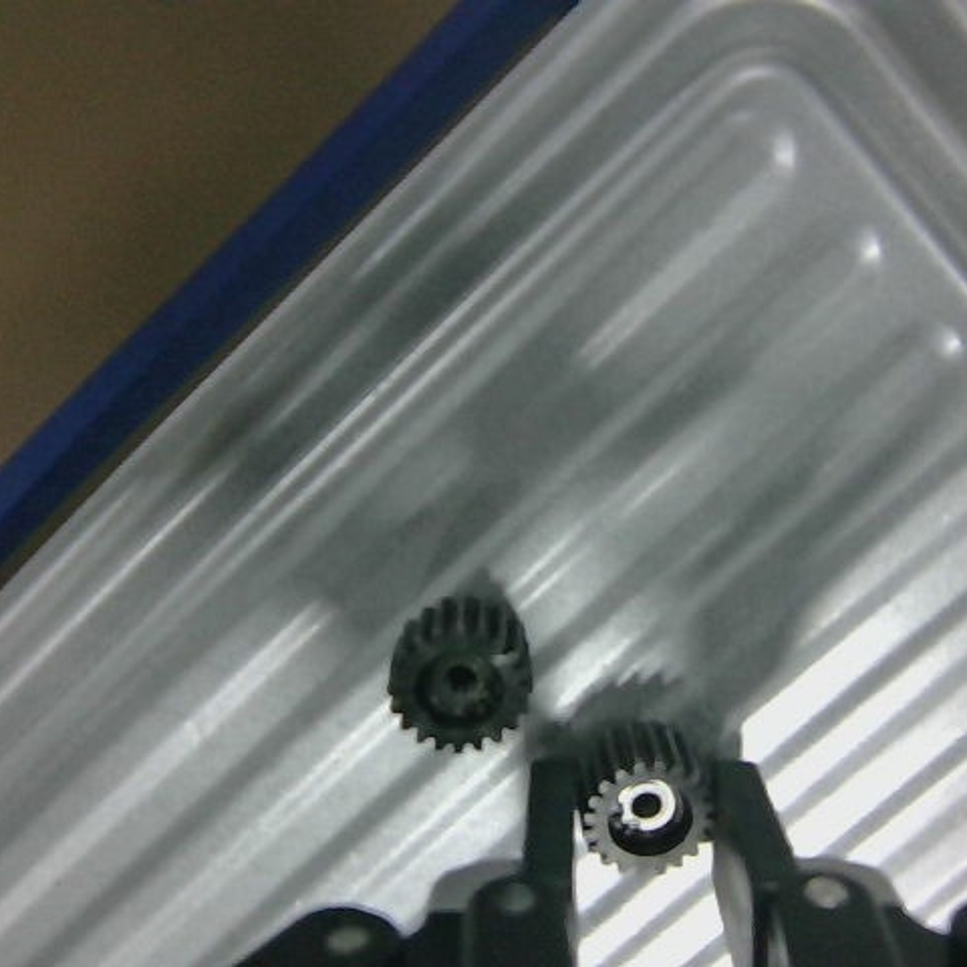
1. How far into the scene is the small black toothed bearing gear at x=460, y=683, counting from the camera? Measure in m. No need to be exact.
It's 0.14 m away.
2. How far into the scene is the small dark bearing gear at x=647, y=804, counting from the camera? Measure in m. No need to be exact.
It's 0.15 m away.
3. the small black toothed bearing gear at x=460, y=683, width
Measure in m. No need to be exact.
Maybe 0.02 m.
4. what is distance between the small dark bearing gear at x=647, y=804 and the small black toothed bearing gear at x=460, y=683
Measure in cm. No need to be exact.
Approximately 4 cm.
